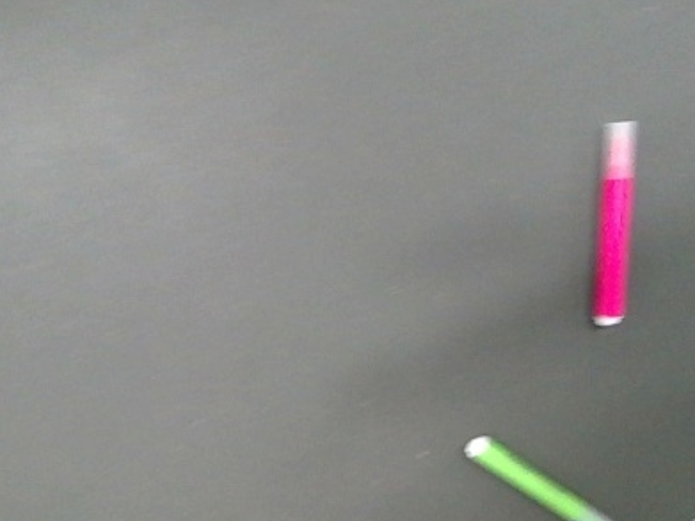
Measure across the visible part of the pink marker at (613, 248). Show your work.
Actual span ≈ 13.2 cm
Edges: (608, 325), (622, 121)
Span in pixels = √((622 − 608)² + (325 − 121)²) = 204 px
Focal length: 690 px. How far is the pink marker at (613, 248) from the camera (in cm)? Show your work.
Distance = focal length × actual span ÷ span in pixels = 690 × 13.2 ÷ 204 = 44.6 cm
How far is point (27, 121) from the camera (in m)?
0.427
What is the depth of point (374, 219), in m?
0.449
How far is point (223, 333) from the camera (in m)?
0.467
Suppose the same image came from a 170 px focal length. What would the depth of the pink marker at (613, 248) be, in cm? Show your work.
Distance = focal length × actual span ÷ span in pixels = 170 × 13.2 ÷ 204 = 11.0 cm
